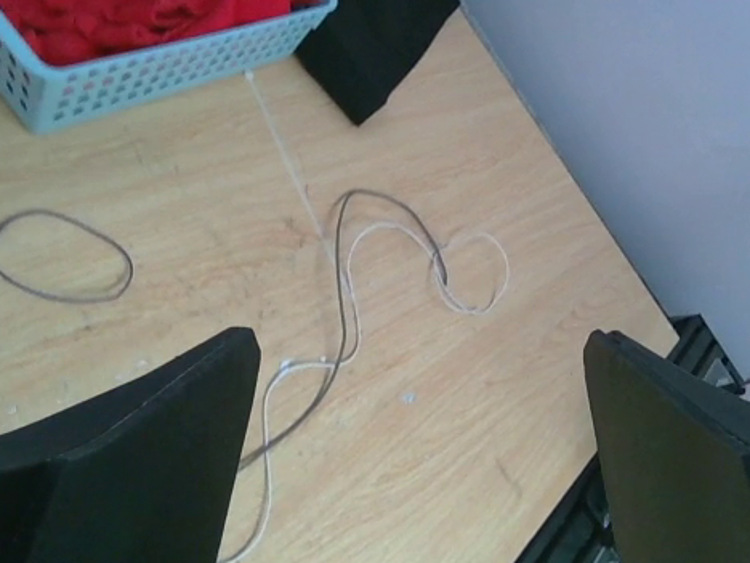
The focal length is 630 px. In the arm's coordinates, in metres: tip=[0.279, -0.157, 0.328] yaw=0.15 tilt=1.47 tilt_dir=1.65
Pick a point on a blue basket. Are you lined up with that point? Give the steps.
Blue basket: at (52, 97)
Going straight down, the gripper lands at: (112, 545)
Gap right in the image ≈ -0.114 m
Gap up in the image ≈ 0.256 m
Image right, in the arm's axes = (cos(yaw), sin(yaw)) = (cos(0.15), sin(0.15)) = (0.989, 0.149)
Image up, in the arm's axes = (-sin(yaw), cos(yaw)) = (-0.149, 0.989)
Move = gap right × image right + gap up × image up = -0.114 × (0.989, 0.149) + 0.256 × (-0.149, 0.989) = (-0.151, 0.236) m
New position = tip + move = (0.279, -0.157) + (-0.151, 0.236) = (0.128, 0.079) m
Length of the move = √((-0.151)² + 0.236²) = 0.280 m
Lined up (within 0.02 m)? 0.280 ≥ 0.02, so no
